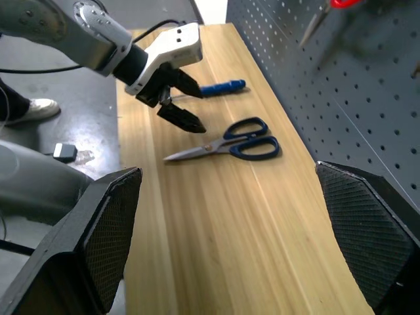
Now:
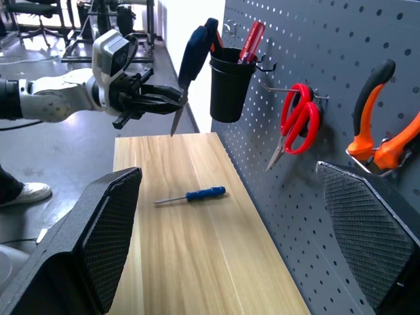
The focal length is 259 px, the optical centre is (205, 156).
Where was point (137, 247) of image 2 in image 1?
[150, 144]
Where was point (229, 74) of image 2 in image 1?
out of view
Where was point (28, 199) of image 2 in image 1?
[38, 116]
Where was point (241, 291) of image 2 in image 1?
[265, 184]
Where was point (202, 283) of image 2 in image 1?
[223, 178]
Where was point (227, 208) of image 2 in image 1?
[247, 103]
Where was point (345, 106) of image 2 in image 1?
out of view
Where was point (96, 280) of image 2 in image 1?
on the gripper
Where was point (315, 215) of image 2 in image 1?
[362, 95]
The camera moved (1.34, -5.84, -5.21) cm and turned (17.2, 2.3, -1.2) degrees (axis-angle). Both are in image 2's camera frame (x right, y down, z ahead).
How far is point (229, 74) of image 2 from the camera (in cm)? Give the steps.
Match in image 1: out of view, so can't triangulate
Depth ≈ 41.8 cm
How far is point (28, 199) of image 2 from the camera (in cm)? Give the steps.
Match in image 1: (38, 116)
Lens distortion: small
Corrected for the turn = (38, 116) rotated by (-17.2, -2.3, 1.2) degrees = (23, 191)
Parallax in y = 191 − 199 = -8 px, too small to triangulate
Depth ≈ 128.9 cm
